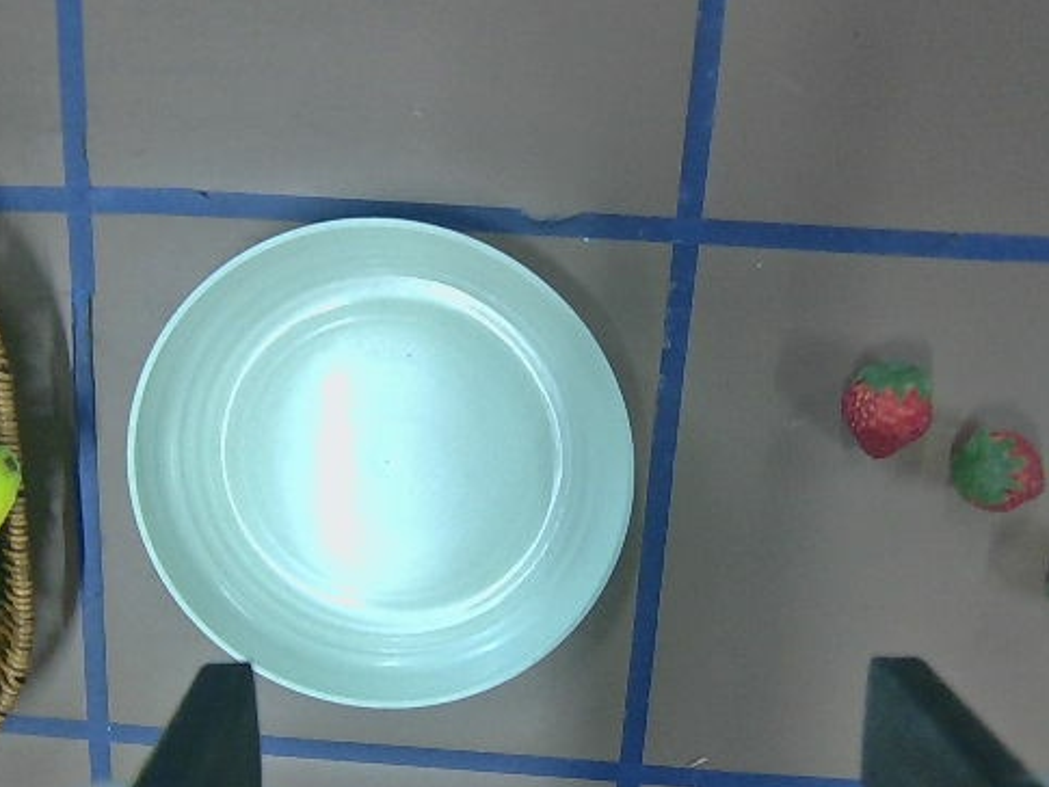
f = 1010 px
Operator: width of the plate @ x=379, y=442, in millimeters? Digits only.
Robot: 196
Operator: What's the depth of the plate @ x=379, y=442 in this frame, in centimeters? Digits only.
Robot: 40.9
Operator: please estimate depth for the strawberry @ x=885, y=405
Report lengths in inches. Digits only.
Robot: 14.7
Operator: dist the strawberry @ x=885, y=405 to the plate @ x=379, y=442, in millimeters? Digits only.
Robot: 194
